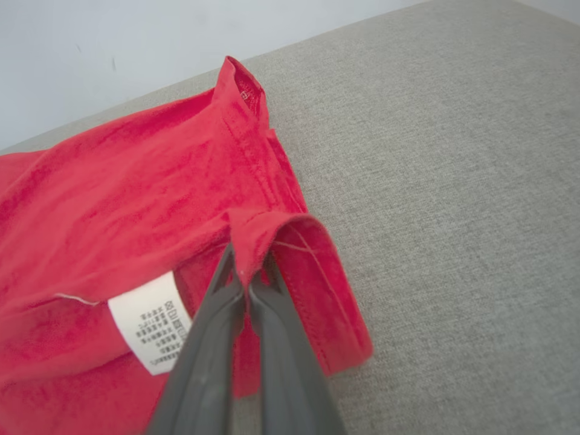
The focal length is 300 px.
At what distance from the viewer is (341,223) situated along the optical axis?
15.3cm

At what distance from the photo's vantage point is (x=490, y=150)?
17.2cm

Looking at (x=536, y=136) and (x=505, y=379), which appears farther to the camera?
(x=536, y=136)

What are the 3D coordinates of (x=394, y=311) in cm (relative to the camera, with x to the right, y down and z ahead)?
(4.3, 3.9, 12.4)

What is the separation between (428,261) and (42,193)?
25.5 cm

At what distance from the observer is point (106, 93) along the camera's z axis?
1.468 ft

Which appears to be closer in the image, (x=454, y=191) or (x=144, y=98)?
(x=454, y=191)

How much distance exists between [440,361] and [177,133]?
20.8cm

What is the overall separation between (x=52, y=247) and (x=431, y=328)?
20.7 cm

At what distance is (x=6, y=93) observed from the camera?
40.7 cm

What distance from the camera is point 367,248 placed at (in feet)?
0.47

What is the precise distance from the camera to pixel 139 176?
0.19 metres

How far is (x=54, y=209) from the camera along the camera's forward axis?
0.19 meters

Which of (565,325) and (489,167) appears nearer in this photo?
(565,325)

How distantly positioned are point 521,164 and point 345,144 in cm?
8.9

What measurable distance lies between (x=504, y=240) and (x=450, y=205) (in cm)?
2.7

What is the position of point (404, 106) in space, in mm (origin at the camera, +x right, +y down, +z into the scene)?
(74, -72, 207)

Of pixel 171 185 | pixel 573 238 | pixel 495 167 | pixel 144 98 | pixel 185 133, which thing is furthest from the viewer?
pixel 144 98

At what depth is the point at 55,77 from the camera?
41.4cm

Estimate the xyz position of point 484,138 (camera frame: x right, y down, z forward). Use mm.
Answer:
(107, -44, 179)

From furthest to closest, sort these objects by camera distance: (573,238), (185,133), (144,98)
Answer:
(144,98), (185,133), (573,238)

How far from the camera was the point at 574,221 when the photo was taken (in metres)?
0.14

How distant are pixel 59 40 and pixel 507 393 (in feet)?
1.88
